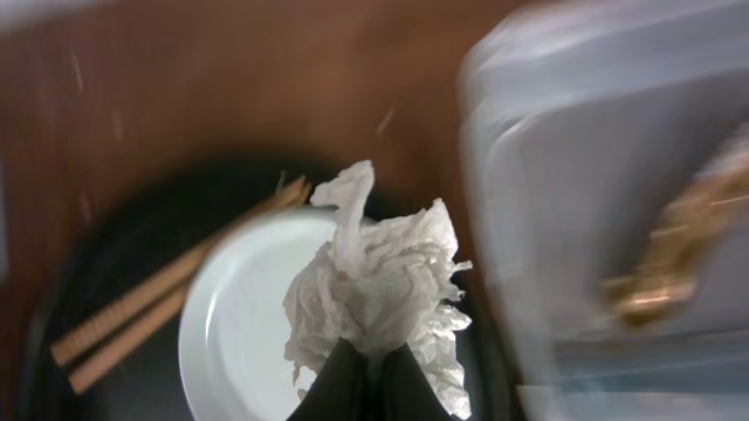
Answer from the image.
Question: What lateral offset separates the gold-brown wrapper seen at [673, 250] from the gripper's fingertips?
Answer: Maybe 18.8 centimeters right.

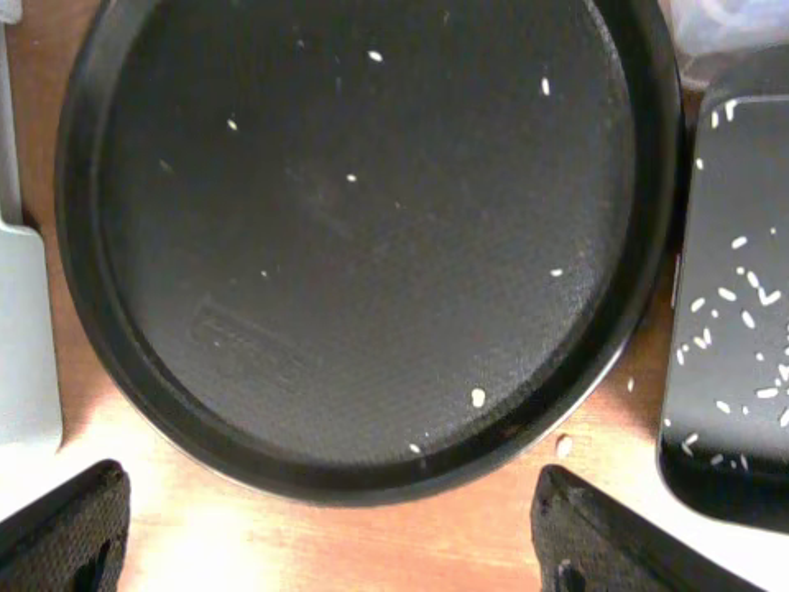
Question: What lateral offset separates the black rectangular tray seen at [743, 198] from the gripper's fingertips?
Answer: Maybe 18.3 centimeters right.

